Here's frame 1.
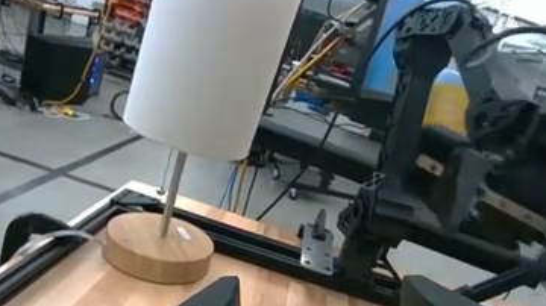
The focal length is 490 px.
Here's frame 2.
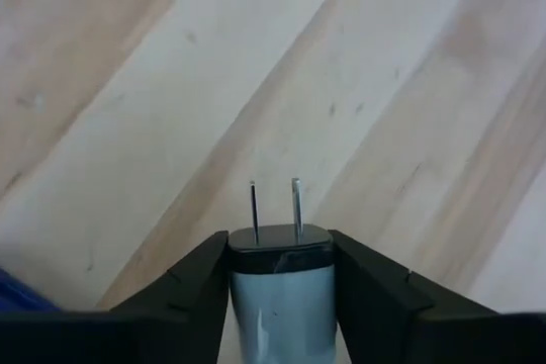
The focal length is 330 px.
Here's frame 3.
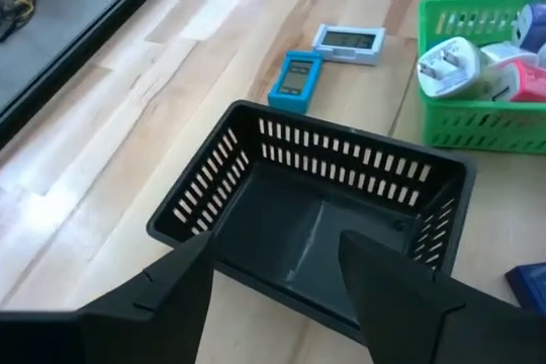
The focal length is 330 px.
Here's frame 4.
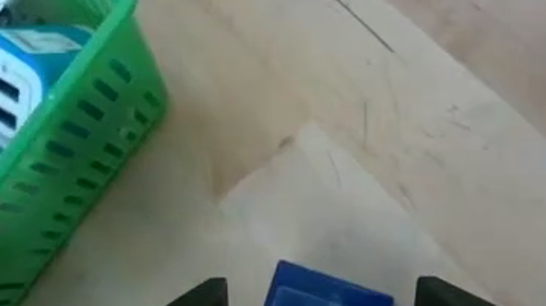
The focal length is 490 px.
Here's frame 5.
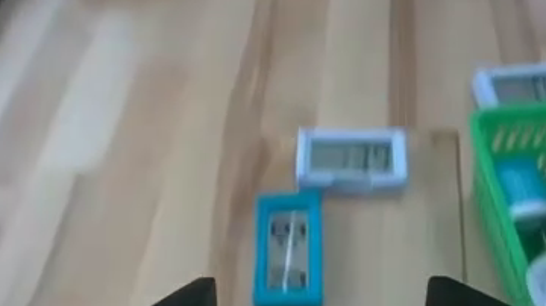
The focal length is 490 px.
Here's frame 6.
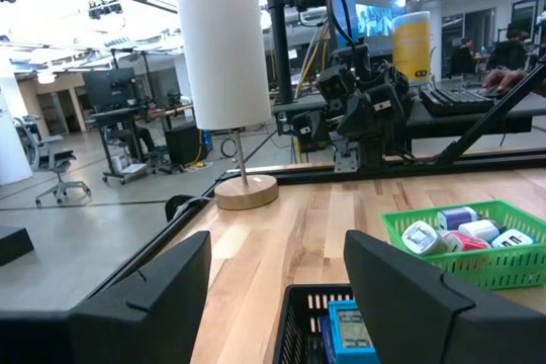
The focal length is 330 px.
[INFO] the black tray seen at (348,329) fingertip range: 185 millimeters
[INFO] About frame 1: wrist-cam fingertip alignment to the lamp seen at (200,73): Left by 94 millimeters and up by 14 millimeters
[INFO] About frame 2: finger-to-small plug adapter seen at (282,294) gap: 28 millimeters
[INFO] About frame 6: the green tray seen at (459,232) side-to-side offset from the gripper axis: Right by 211 millimeters
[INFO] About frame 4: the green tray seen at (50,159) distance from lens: 135 millimeters
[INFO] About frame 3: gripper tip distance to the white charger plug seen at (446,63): 153 millimeters
